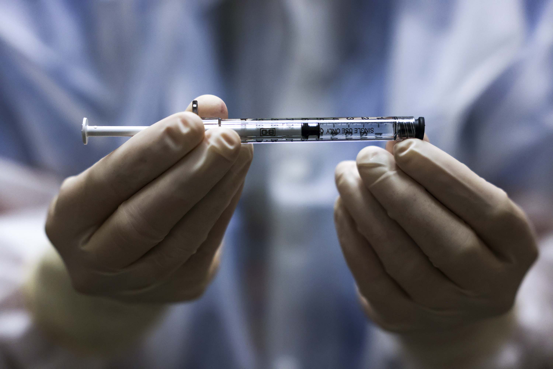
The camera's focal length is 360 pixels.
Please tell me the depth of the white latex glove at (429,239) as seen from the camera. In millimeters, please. 156
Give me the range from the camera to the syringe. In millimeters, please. 172
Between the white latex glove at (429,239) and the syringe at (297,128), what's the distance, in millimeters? 76
